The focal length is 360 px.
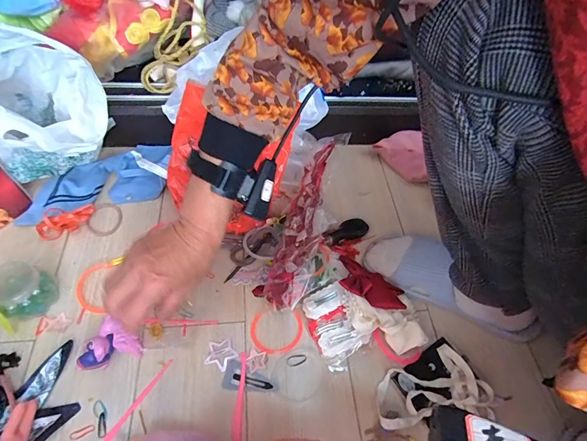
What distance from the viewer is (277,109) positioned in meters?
0.353

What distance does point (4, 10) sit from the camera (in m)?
0.534

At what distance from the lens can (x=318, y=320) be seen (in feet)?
1.528

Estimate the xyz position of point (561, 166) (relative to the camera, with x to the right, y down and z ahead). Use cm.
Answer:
(17.9, -3.6, 23.8)

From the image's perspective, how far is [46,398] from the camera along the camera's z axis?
40.7 cm

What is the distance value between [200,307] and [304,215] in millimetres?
191

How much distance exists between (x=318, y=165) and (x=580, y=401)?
401mm

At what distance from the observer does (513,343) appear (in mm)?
479

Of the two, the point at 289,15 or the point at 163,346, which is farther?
the point at 163,346

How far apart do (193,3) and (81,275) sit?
1.576 feet

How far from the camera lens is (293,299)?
1.483ft

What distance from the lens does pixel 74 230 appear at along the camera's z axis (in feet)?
1.720

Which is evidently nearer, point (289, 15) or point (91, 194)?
point (289, 15)

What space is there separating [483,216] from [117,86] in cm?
58.7

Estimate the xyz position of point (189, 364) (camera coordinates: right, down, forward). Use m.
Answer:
(-0.129, 0.178, 0.441)

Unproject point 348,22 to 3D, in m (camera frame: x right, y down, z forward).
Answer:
(0.041, -0.150, 0.269)

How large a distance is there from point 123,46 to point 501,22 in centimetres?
52.8

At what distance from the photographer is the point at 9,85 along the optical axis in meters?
0.472

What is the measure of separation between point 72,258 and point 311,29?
451 mm

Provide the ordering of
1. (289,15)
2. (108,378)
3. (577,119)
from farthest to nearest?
1. (108,378)
2. (289,15)
3. (577,119)

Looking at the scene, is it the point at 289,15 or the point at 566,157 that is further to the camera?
the point at 289,15

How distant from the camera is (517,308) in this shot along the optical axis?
434 millimetres

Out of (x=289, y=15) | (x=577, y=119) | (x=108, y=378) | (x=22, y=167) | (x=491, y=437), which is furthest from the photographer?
(x=22, y=167)
